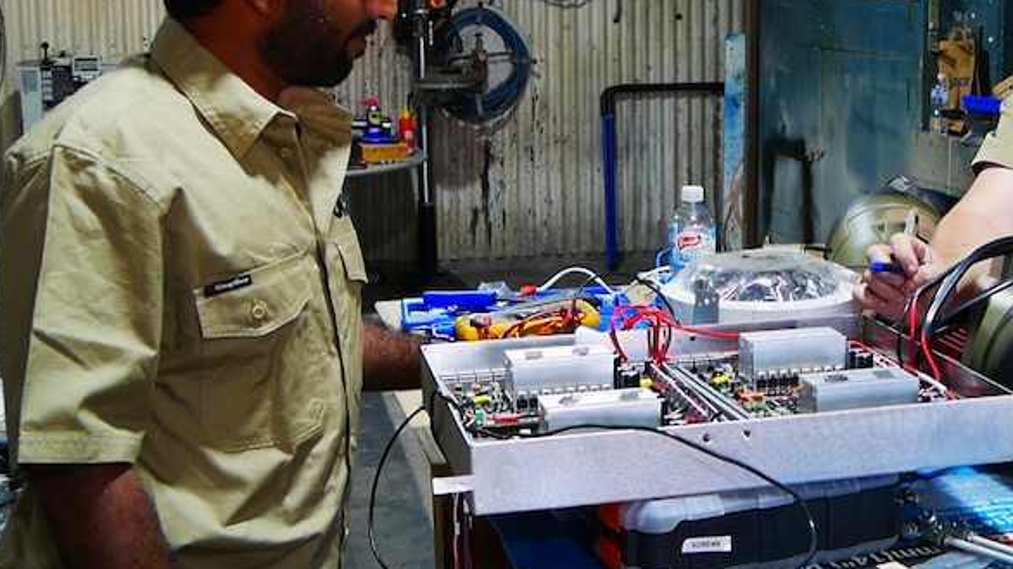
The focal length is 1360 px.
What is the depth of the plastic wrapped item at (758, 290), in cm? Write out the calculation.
Edges: (658, 291), (858, 277)
Actual size ~ 32.2 cm
Size in the image = sqrt((858 - 658)**2 + (291 - 277)**2) = 200 px
Depth = focal length * actual size / size in the image = 1360 * 32.2 / 200 = 219.0 cm
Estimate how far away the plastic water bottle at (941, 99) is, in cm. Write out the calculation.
Edges: (940, 72), (940, 133)
Actual size ~ 22.2 cm
Size in the image = 133 - 72 = 61 px
Depth = focal length * actual size / size in the image = 1360 * 22.2 / 61 = 495.0 cm
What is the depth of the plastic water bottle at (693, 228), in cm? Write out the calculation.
Edges: (688, 184), (680, 270)
Actual size ~ 19.2 cm
Size in the image = sqrt((688 - 680)**2 + (270 - 184)**2) = 86 px
Depth = focal length * actual size / size in the image = 1360 * 19.2 / 86 = 303.6 cm
